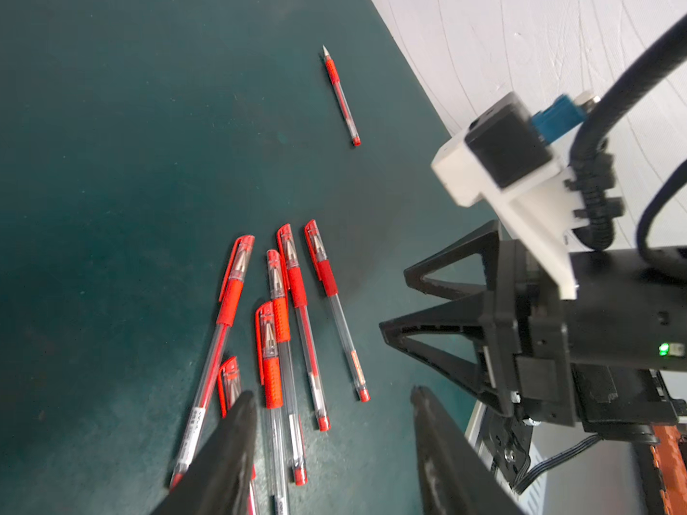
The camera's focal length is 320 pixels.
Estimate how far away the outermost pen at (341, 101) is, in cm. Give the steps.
Real size: about 13.7 cm
Opposite edges: (323, 46), (357, 146)
Apparent size = sqrt((357 - 323)^2 + (146 - 46)^2) = 106 px
Depth = focal length * real size / apparent size = 320 * 13.7 / 106 = 41.4 cm
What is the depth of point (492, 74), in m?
0.55
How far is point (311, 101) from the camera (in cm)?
36.1
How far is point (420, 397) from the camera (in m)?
0.09
